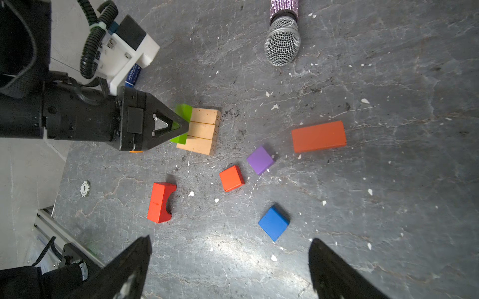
1. In cm, what are the coordinates of the microphone in a camera-aligned frame (x right, y down, z forward) whose origin is the gripper's fingertip point?
(7.3, -18.8, 13.0)
